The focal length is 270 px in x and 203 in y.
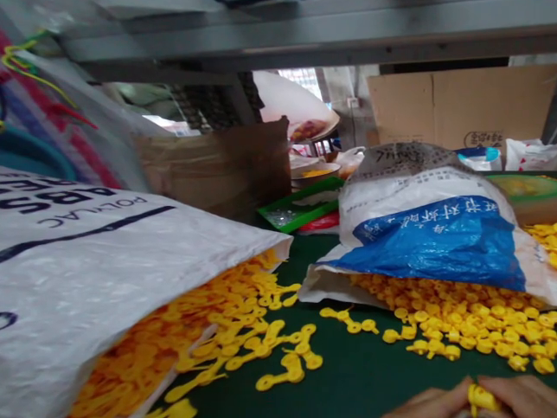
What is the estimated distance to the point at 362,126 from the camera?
7.465ft

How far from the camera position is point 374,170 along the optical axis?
0.558 meters

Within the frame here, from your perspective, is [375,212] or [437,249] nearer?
[437,249]

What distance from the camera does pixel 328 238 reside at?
2.290 ft

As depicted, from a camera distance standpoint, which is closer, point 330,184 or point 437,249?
point 437,249

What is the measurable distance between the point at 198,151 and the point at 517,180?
85.9 cm

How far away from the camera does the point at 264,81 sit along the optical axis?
2.421 meters

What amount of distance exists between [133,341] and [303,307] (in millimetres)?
206

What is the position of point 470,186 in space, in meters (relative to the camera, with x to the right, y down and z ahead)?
(0.282, -0.051, 0.360)

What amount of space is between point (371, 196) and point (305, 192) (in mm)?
323

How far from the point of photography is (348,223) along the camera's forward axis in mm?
518

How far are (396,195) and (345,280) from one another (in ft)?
0.703

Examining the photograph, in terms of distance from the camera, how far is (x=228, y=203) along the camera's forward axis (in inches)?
27.26

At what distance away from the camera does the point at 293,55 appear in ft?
2.005

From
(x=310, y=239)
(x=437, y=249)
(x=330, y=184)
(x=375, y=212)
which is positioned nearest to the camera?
(x=437, y=249)

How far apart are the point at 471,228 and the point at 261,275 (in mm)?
382

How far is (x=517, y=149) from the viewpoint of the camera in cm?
152.0

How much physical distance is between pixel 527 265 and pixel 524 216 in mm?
280

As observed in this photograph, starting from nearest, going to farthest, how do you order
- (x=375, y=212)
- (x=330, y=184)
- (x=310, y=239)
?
(x=375, y=212) < (x=310, y=239) < (x=330, y=184)

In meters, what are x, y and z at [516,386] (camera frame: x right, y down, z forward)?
(0.171, 0.188, 0.154)

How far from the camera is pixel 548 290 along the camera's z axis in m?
0.268

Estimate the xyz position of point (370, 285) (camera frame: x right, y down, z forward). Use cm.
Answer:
(13.8, 16.6, 42.8)
